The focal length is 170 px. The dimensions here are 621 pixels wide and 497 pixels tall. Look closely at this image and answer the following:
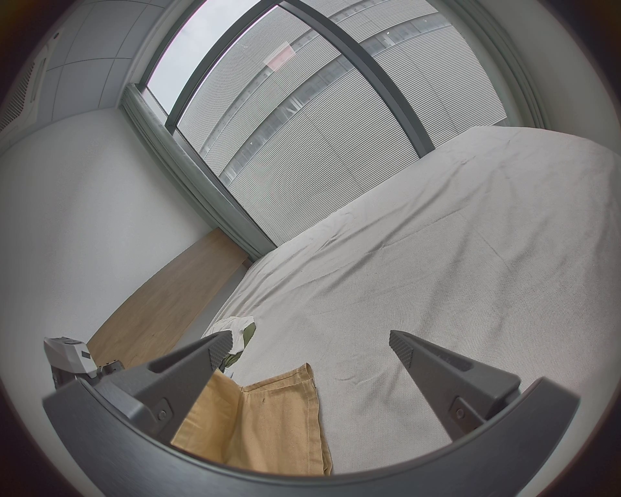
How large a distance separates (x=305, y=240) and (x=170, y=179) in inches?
55.75

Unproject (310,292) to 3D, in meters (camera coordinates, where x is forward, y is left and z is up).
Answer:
(0.495, -0.002, -0.131)

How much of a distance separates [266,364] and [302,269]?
1.247 ft

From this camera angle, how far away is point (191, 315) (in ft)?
2.951

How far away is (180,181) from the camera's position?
1.180 m

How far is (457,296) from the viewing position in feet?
0.637

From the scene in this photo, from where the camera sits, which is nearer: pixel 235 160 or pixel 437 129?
pixel 437 129

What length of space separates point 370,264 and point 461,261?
210mm

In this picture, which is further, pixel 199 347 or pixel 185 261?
pixel 185 261

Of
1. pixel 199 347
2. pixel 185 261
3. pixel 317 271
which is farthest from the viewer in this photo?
pixel 185 261

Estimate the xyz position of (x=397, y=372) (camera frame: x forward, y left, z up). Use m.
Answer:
(0.179, -0.117, -0.165)

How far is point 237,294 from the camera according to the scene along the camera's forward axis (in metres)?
1.036

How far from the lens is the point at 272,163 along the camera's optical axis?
1146mm

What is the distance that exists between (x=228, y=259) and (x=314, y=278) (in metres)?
1.050

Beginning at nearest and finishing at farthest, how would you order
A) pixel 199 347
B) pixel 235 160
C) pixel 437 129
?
pixel 199 347 < pixel 437 129 < pixel 235 160

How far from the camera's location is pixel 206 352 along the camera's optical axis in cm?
6.3

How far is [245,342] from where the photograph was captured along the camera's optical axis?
50.0 centimetres

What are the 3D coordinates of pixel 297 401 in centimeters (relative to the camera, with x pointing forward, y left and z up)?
(22.1, 2.1, -25.4)

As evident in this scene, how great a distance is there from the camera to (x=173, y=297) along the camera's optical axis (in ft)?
2.833

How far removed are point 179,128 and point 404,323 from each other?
208.0 cm

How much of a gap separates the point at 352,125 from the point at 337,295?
1.059 meters

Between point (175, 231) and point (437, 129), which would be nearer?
point (437, 129)

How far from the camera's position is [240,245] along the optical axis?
56.29 inches
